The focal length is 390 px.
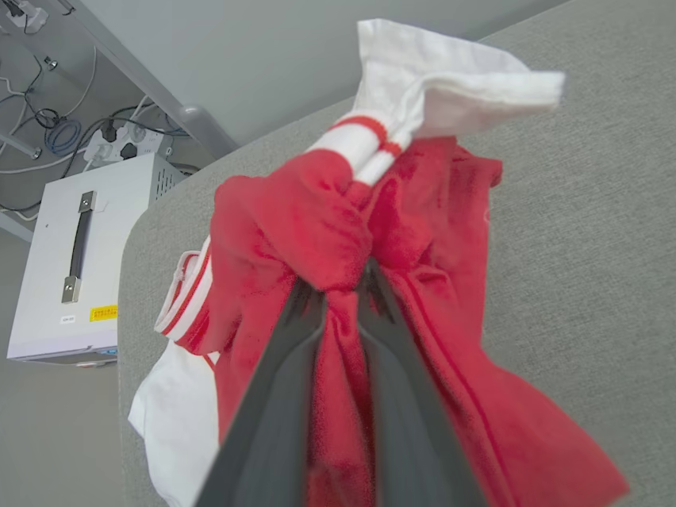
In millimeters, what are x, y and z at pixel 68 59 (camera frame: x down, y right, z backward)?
(-630, -872, -1169)

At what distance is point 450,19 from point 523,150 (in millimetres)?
366

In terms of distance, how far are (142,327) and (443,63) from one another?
0.323m

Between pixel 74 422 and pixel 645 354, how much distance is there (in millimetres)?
921

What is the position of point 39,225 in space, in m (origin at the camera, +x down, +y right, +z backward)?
(-0.051, -0.552, -0.678)

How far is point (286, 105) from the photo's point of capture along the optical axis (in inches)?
23.49

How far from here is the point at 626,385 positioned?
0.207 m

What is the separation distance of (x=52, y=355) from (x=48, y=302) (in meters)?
0.087

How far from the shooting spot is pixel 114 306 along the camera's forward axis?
576mm

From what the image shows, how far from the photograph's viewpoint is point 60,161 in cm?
98.9

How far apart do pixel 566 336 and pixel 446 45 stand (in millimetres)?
187

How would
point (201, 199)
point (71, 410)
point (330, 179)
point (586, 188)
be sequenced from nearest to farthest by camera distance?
point (330, 179), point (586, 188), point (201, 199), point (71, 410)

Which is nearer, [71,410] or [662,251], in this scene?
[662,251]

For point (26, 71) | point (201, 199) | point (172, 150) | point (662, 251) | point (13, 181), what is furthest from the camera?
point (26, 71)

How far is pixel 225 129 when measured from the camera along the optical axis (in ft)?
2.017

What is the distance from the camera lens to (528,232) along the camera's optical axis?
24.5 centimetres

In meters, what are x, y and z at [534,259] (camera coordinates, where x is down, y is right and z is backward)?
(0.003, 0.119, -0.239)

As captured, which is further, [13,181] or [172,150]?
[13,181]

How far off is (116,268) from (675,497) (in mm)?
670

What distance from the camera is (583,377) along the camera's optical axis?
213 mm

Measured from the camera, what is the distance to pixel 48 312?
1.964ft

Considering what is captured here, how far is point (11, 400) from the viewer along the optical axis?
80.2cm
